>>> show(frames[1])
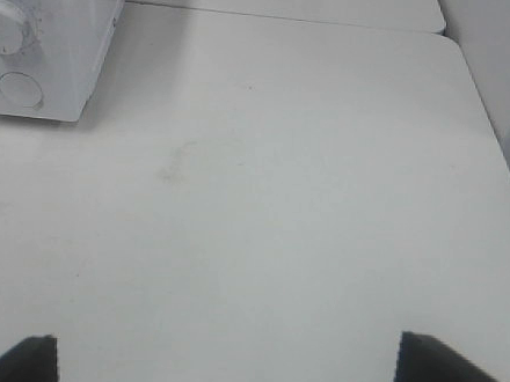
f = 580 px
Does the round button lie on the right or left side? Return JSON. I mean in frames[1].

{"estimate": "left"}

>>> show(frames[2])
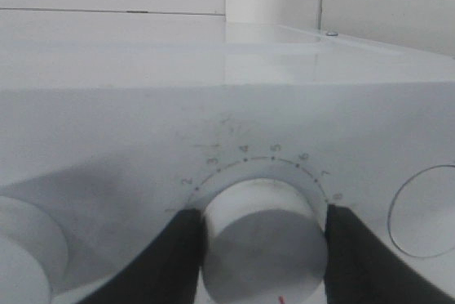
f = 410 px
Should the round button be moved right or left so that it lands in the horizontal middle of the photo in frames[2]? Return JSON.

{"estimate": "left"}

